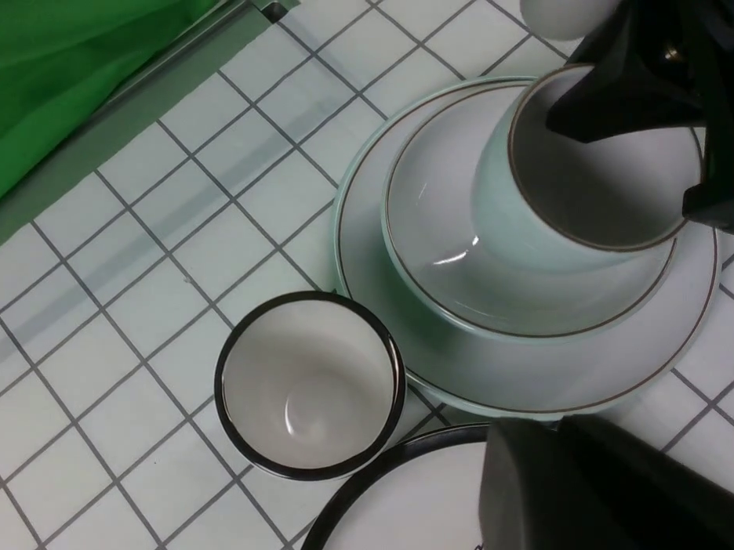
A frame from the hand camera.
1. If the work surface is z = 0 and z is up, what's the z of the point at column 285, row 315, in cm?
7.0
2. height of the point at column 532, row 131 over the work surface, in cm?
9.6
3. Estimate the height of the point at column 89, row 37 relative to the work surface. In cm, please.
3.9
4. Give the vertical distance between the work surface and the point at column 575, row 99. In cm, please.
11.5
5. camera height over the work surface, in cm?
35.2
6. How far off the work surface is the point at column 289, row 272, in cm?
0.0
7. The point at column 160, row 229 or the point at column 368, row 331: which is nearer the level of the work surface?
point at column 160, row 229
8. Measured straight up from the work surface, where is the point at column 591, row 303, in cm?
3.1
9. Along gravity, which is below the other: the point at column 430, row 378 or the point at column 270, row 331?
point at column 430, row 378
